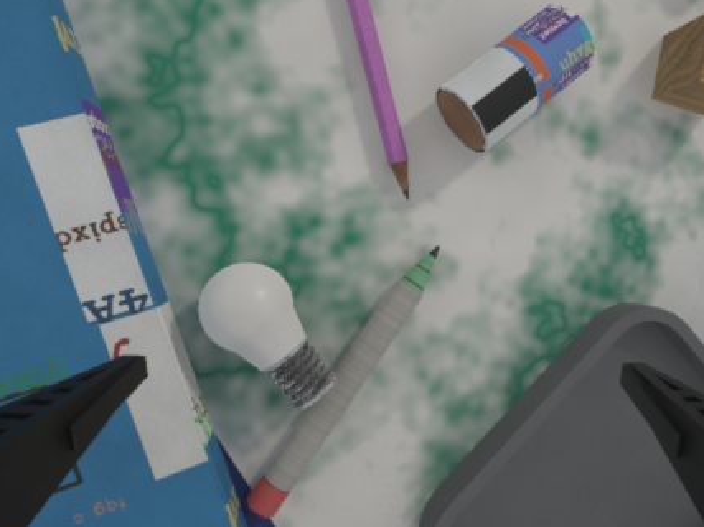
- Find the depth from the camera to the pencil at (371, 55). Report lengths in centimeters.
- around 17.6 cm
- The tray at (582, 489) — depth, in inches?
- around 7.8 in
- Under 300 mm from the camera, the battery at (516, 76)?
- yes
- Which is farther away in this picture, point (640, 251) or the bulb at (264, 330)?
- point (640, 251)
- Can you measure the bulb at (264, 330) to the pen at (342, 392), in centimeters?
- around 3.7 cm
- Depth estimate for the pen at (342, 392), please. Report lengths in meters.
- around 0.177 m
